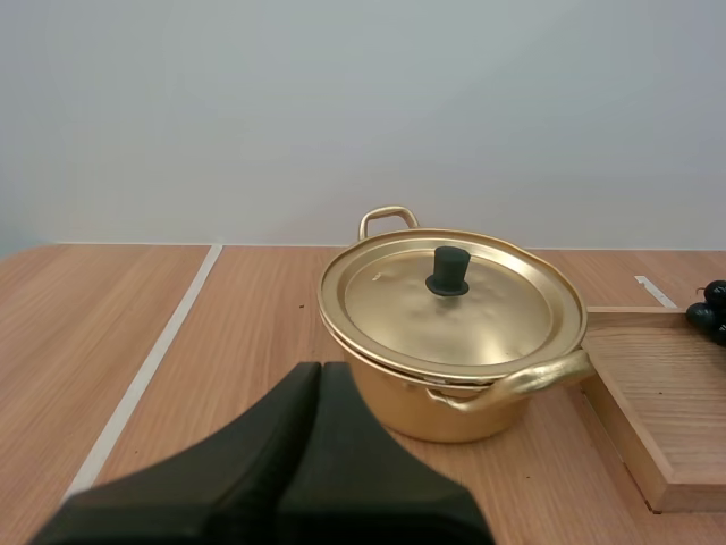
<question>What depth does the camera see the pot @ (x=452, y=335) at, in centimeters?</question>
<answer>25.0</answer>
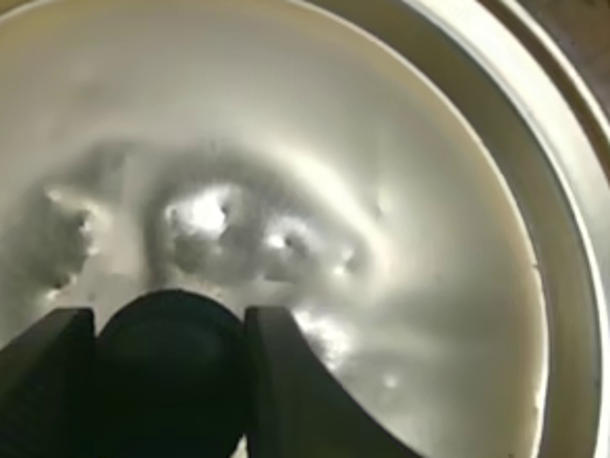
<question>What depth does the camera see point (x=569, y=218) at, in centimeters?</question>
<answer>14.6</answer>
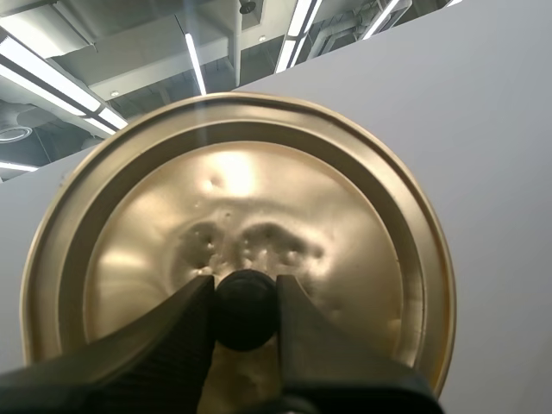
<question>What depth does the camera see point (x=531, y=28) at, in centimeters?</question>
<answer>24.1</answer>
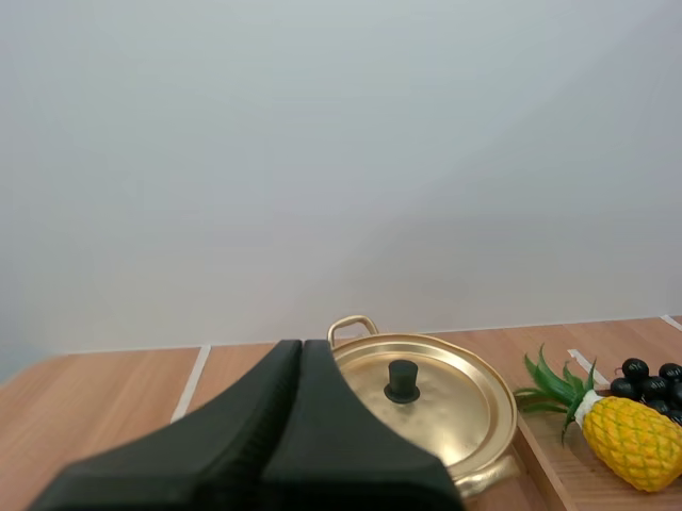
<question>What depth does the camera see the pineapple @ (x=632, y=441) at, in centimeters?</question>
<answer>29.7</answer>
